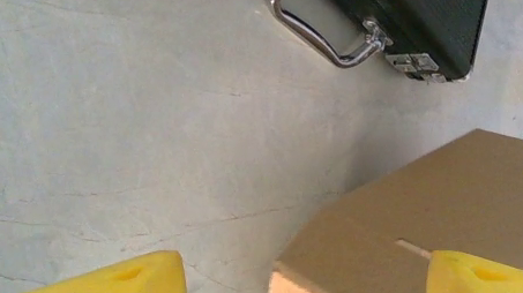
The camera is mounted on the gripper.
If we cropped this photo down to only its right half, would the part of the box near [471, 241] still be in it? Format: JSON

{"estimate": "yes"}

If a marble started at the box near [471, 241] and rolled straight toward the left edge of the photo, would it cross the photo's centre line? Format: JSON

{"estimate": "yes"}

